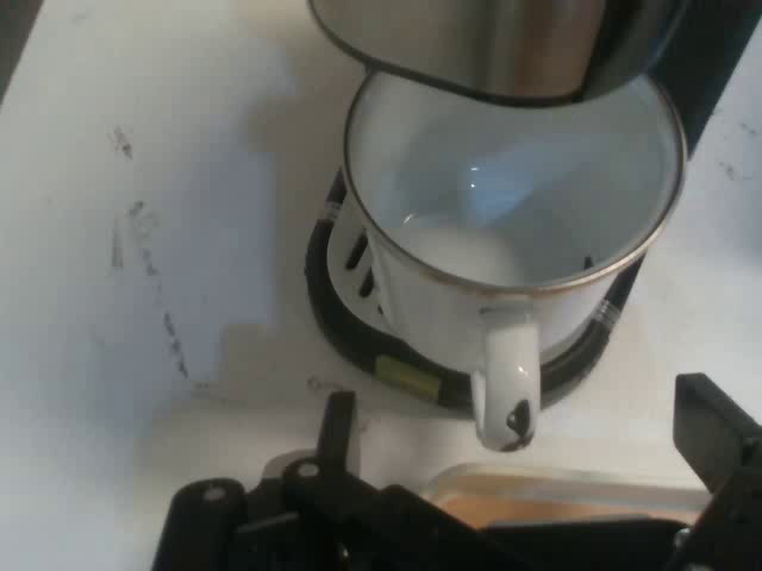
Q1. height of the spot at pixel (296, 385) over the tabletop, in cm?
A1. 0.0 centimetres.

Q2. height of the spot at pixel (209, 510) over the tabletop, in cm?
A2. 13.4 centimetres.

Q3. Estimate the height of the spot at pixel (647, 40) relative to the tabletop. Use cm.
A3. 16.0 centimetres.

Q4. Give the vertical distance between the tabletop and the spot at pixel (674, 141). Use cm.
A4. 10.1 centimetres.

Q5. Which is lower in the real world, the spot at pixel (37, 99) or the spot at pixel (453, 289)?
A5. The spot at pixel (37, 99).

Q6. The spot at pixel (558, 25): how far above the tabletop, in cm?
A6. 16.5 centimetres.

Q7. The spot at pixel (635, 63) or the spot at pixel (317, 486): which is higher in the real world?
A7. The spot at pixel (635, 63).

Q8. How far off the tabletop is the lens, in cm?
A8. 25.2 centimetres.

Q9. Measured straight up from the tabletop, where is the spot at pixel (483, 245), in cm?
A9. 1.8 centimetres.

